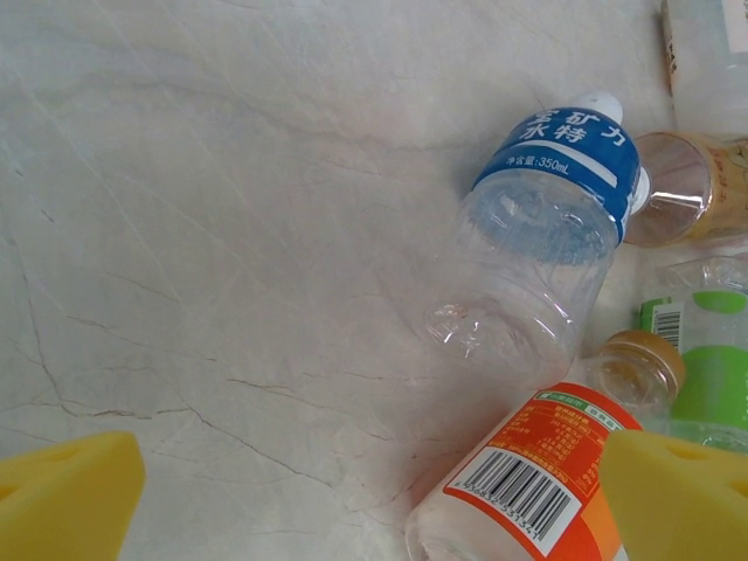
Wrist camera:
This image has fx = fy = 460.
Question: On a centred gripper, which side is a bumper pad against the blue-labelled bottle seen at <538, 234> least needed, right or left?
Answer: Left.

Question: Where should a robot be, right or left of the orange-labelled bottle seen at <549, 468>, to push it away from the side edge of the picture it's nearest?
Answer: Right.

